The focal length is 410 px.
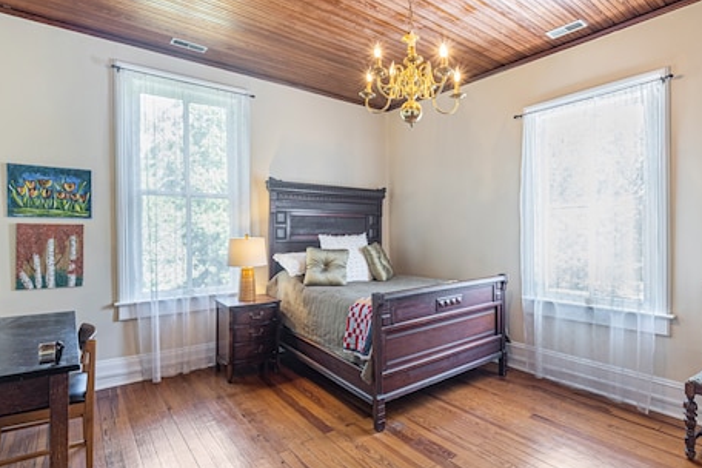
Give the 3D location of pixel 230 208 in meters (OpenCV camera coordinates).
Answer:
(-1.16, -0.25, 4.17)

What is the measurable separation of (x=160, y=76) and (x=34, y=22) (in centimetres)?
88

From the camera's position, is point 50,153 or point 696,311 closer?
point 696,311

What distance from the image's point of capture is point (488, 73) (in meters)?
3.98

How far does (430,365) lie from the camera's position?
307 cm

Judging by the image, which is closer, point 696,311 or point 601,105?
point 696,311

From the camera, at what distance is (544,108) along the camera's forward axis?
11.2 ft

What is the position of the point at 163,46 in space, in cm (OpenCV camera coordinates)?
(-164, -167, 384)

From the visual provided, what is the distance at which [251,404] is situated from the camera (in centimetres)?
323

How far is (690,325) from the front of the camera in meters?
2.62

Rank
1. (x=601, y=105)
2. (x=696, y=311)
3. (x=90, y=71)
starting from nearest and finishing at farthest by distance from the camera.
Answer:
(x=696, y=311)
(x=601, y=105)
(x=90, y=71)

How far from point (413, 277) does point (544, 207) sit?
1654 millimetres

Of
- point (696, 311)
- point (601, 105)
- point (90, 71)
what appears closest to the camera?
point (696, 311)

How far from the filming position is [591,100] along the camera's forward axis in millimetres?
3099

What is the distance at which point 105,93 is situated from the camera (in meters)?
3.67

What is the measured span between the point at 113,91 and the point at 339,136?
2.26 m

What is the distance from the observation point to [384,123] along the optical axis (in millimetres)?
5347

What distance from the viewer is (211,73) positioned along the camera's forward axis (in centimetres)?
414

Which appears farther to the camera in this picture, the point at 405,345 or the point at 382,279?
the point at 382,279

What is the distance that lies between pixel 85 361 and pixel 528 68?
3979mm

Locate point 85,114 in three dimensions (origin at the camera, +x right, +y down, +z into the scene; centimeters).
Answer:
(-215, -98, 360)

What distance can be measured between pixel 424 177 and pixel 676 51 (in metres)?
2.60

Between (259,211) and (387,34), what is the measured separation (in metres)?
2.15
